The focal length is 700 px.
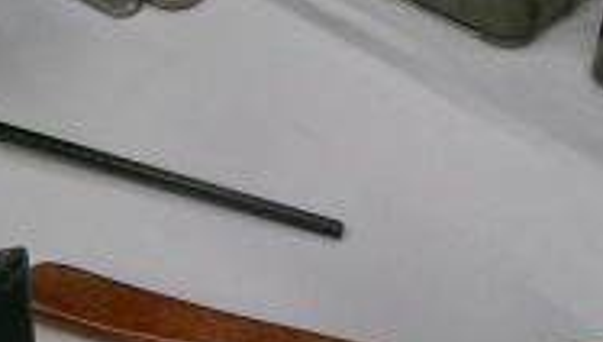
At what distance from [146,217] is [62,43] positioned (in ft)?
0.343

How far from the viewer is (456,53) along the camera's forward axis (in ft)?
0.775

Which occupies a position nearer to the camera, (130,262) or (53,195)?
(130,262)

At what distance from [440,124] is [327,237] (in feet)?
0.177

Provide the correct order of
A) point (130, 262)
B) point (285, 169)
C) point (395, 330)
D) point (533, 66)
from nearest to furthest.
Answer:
point (395, 330), point (130, 262), point (285, 169), point (533, 66)

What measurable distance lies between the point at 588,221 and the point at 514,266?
0.96 inches

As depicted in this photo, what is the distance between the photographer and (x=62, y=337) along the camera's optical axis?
0.167 meters

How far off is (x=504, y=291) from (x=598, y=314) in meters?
0.021

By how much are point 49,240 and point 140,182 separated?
0.031 meters

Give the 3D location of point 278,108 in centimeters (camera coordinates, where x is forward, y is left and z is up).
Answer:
(22.4, 0.7, 2.0)

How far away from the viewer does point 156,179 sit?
0.666 ft

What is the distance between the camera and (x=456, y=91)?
221mm

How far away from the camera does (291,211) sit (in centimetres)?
18.7

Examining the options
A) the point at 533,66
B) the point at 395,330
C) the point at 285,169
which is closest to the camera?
the point at 395,330

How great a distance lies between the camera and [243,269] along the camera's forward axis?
0.177 m

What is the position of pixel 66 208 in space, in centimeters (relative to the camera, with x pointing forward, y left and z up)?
(20.0, 6.8, -1.1)

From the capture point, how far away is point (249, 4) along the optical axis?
27.0 centimetres

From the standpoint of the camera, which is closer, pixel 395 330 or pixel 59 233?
pixel 395 330

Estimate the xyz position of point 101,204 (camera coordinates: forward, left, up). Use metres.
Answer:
(0.200, 0.058, -0.010)

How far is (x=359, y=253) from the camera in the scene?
0.582 feet

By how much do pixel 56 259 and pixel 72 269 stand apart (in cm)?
1.5

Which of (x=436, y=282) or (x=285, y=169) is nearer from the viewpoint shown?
(x=436, y=282)

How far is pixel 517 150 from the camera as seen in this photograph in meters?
0.199
